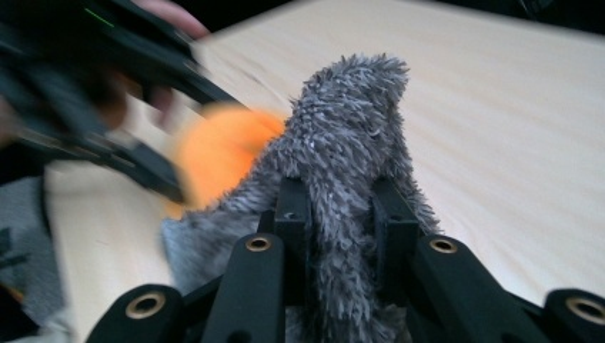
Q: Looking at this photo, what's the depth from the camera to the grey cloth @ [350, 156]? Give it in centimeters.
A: ~8.7 cm
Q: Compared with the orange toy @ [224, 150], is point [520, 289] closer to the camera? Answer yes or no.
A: no
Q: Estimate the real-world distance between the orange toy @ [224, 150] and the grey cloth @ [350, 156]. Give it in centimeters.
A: ~6.2 cm
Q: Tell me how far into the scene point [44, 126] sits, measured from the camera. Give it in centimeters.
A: ~13.9 cm
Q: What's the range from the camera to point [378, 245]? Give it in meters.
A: ~0.079 m
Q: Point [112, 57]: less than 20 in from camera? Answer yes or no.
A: yes
